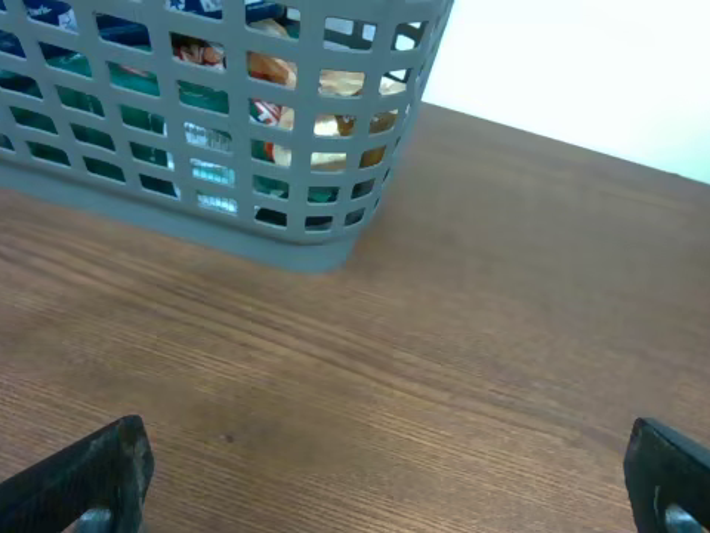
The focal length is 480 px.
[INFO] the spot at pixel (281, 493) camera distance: 23 cm
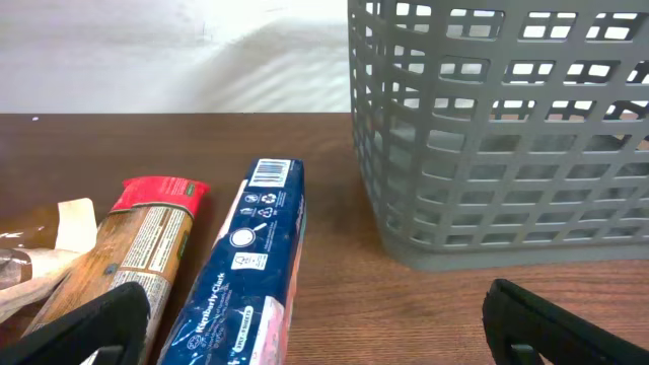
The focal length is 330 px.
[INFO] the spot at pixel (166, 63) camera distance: 55 cm
